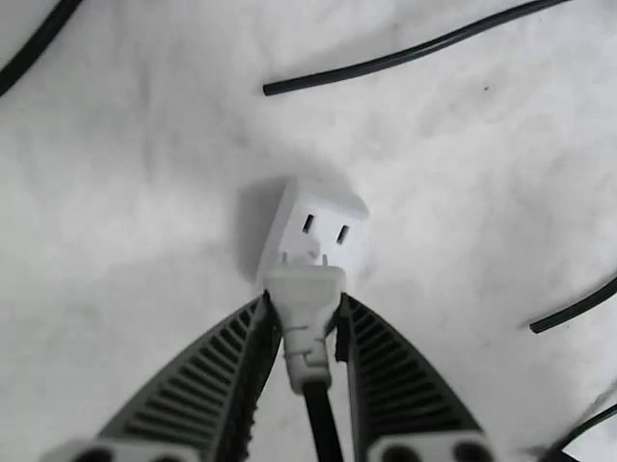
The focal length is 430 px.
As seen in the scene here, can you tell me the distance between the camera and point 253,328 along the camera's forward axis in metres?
0.109

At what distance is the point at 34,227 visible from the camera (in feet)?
0.522

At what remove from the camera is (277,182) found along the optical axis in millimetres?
166

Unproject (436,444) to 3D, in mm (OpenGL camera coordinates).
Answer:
(22, -37, -75)

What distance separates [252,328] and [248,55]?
96 mm

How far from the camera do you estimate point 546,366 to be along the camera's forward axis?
209 millimetres

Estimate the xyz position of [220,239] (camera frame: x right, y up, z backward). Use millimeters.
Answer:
(-34, -3, -170)

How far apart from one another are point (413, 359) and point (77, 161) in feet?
0.430

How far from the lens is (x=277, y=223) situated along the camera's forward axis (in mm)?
161

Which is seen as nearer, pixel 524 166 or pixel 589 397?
pixel 524 166

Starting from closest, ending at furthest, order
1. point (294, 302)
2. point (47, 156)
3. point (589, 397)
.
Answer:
point (294, 302), point (47, 156), point (589, 397)

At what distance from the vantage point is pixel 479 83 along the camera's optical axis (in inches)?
6.46

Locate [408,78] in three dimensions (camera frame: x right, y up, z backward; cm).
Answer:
(3.7, 5.7, -16.0)

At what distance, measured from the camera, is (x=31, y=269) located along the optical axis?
16.4 centimetres

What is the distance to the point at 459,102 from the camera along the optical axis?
6.51 inches

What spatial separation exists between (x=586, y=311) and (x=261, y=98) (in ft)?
0.559

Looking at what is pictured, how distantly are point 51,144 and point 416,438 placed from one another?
148 mm

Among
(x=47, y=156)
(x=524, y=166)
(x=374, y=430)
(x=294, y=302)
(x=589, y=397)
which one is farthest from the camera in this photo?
(x=589, y=397)

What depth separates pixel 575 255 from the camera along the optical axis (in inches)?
7.57

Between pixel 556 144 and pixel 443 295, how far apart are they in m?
0.076

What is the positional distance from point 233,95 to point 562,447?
0.779ft
